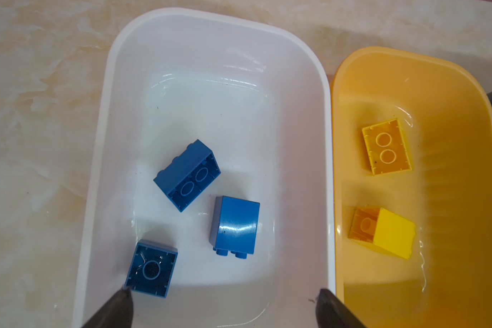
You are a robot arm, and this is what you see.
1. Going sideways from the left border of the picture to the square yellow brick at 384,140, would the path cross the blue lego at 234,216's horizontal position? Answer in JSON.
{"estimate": "yes"}
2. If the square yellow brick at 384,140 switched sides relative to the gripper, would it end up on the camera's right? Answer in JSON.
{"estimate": "no"}
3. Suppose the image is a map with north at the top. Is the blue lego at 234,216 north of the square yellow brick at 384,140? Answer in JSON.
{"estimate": "no"}
